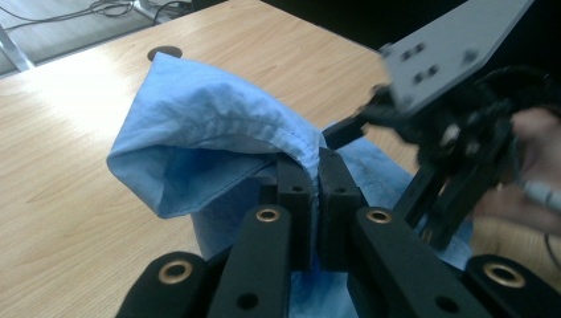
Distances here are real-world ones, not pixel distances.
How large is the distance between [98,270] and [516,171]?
300mm

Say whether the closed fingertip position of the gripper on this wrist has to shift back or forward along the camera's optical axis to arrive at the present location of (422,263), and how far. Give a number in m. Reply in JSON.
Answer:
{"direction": "back", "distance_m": 0.058}

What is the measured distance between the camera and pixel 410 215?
17.9 centimetres

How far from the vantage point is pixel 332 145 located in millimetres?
261

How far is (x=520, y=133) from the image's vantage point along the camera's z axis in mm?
177

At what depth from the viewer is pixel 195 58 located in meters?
0.419

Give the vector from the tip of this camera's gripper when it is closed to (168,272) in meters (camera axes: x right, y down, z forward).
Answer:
(-0.032, 0.016, -0.055)

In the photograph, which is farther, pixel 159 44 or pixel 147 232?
pixel 159 44

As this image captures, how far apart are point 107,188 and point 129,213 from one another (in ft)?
0.124

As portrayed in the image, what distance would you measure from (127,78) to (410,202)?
37.3 centimetres

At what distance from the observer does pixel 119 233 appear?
0.243 metres

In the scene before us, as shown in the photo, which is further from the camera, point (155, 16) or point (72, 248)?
point (155, 16)

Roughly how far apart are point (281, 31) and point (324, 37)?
2.95 inches

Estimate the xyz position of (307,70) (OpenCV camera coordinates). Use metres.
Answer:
(0.039, -0.128, 0.417)

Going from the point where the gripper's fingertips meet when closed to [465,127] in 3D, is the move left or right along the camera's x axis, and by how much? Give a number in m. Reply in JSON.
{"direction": "right", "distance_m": 0.096}

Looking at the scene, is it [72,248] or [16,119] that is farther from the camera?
[16,119]

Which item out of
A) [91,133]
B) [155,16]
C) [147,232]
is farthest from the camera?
[155,16]

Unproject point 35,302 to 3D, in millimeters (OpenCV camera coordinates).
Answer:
(-177, 103, 206)

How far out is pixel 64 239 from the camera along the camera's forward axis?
23.6cm

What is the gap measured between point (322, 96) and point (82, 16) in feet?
5.401

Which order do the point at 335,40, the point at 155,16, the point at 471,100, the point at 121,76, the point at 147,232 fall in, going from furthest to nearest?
the point at 155,16, the point at 335,40, the point at 121,76, the point at 147,232, the point at 471,100

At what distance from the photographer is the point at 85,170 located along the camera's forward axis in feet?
0.925

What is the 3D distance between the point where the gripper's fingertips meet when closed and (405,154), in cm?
25.0

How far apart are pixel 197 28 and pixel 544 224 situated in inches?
19.61

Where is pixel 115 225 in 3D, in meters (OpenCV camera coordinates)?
(-0.143, 0.058, 0.247)

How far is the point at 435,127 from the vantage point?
0.586 feet

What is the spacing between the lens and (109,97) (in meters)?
0.353
